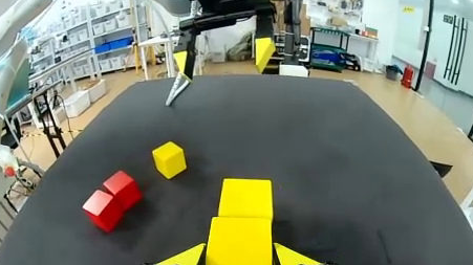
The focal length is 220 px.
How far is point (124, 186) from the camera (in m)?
0.217
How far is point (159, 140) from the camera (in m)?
0.338
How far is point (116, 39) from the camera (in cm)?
339.3
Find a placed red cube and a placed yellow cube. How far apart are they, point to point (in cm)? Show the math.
Placed red cube: pixel (120, 184), depth ≈ 21.8 cm
Placed yellow cube: pixel (245, 197), depth ≈ 13.0 cm
Difference in the image plane ≈ 14.0 cm
Depth difference = 21.8 - 13.0 = 8.8 cm
Total distance = sqrt(difference in the image plane^2 + depth difference^2) = sqrt(14.0^2 + 8.8^2) = 16.5 cm
